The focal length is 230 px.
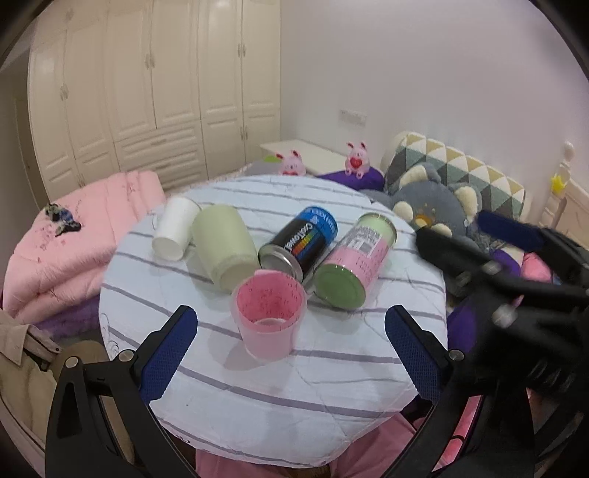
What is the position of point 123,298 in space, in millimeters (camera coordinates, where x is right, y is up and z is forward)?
(-232, -79, 247)

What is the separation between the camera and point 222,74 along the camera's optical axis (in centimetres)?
150.7

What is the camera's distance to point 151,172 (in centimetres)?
131.2

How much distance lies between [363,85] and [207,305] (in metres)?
1.483

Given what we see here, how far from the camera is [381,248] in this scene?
0.260 metres

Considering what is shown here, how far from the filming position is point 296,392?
6.74 inches

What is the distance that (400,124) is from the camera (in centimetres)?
104.3

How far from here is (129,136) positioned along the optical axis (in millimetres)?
1368

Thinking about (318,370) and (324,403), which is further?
(318,370)

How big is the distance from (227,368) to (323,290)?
5.39 inches

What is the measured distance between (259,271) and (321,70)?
175.6 cm

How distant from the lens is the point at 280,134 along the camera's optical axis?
2.145 m

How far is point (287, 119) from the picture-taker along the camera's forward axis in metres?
1.956

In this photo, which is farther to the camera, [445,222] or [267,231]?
[445,222]

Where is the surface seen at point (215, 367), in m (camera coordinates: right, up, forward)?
(-0.073, -0.123, 0.191)

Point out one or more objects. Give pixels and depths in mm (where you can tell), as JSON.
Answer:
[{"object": "pink translucent cup", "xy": [268, 316], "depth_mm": 239}, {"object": "wardrobe", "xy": [155, 92], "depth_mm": 1292}, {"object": "folded pink quilt", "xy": [74, 235]}, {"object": "round striped table", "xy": [258, 390], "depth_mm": 173}, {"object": "pale green cup", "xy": [225, 246], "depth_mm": 255}, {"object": "white cup", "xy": [176, 228], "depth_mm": 298}]

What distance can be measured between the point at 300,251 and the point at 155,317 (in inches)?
7.65

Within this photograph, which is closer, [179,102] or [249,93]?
[179,102]
